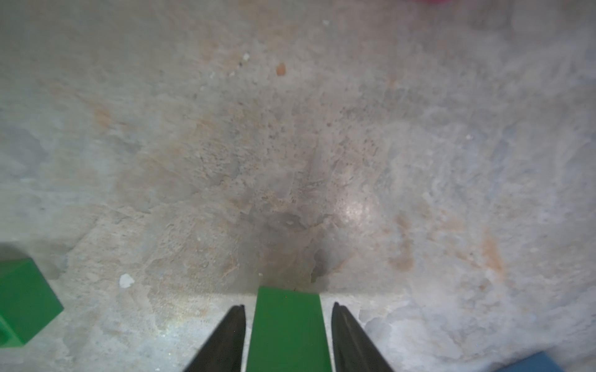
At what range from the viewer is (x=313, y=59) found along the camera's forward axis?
0.222 feet

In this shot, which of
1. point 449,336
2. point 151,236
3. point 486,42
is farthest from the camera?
point 449,336

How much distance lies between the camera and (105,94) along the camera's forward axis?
71 mm

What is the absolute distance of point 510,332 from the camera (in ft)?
0.374

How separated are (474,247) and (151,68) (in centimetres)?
14.5

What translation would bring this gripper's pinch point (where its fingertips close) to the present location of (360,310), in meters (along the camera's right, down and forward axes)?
(0.037, 0.005, 0.012)

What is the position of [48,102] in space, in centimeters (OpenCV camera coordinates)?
(-8.3, -3.0, 7.2)

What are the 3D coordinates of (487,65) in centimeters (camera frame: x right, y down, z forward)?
(6.5, -4.0, 6.8)

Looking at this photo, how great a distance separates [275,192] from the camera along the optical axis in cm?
8.4

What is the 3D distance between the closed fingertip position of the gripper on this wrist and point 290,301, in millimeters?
5

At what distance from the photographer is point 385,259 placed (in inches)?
3.77

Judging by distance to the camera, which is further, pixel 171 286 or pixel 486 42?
pixel 171 286

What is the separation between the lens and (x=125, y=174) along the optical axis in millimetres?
81

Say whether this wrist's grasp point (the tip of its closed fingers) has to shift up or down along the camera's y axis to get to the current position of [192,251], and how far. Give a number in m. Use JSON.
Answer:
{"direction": "up", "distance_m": 0.027}

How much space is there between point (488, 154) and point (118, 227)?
0.153 m

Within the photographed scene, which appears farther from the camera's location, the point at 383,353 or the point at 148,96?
the point at 383,353

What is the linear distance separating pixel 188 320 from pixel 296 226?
0.076 meters

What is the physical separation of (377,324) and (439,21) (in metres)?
0.124

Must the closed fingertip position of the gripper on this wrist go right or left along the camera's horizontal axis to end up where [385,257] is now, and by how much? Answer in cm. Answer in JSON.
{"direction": "right", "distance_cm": 4.4}

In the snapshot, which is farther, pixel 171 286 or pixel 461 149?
pixel 171 286

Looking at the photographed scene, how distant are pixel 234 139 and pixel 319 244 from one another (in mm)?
54

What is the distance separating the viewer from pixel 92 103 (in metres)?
0.072

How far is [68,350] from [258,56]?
17.9 cm

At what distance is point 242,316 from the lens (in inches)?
3.52

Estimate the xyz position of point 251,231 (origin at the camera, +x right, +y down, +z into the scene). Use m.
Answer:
(-0.016, 0.015, 0.090)

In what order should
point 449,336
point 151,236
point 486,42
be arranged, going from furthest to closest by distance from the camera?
1. point 449,336
2. point 151,236
3. point 486,42

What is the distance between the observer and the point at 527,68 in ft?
0.225
